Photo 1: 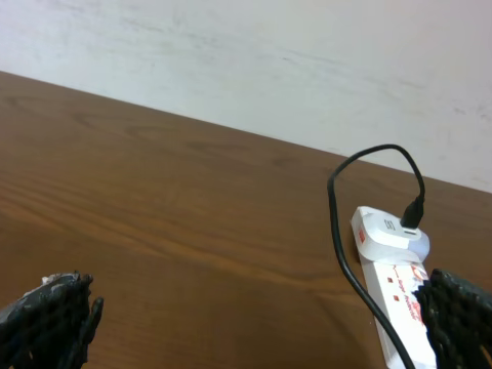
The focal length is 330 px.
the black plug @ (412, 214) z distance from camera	331 millimetres
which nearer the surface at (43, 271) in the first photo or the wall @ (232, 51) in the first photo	The surface at (43, 271) in the first photo
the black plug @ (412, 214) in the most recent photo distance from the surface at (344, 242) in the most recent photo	84 millimetres
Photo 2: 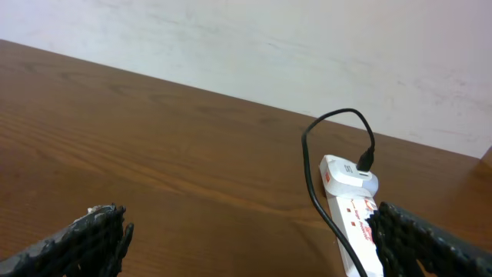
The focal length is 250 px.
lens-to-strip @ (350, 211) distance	314 millimetres
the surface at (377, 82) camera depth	571 millimetres
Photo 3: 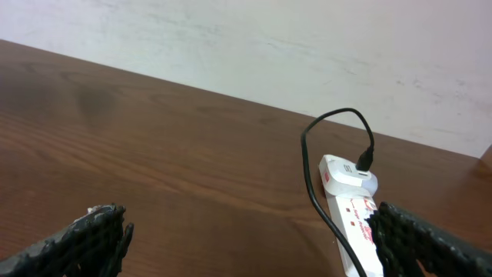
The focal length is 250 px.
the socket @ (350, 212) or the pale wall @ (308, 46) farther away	The pale wall
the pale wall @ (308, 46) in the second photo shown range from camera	548 millimetres
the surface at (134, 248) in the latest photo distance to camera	244 millimetres
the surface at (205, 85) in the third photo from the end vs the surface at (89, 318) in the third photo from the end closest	The surface at (89, 318) in the third photo from the end
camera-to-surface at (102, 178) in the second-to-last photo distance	311 millimetres
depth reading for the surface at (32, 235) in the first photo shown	308 millimetres
